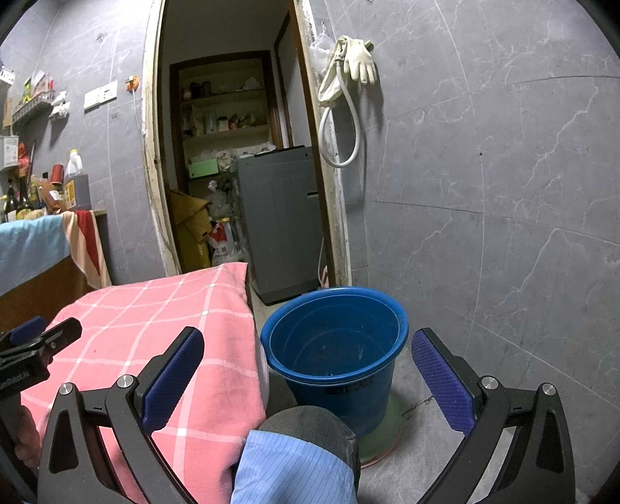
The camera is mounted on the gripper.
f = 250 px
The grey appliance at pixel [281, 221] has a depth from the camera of 1348 mm.
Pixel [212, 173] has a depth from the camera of 1851 mm.
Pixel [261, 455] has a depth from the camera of 160 mm.
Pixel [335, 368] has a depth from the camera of 607 mm.
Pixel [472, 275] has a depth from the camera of 557 mm.
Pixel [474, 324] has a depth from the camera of 563 mm.
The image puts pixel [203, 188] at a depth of 1871 mm.
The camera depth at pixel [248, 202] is 1259 mm.
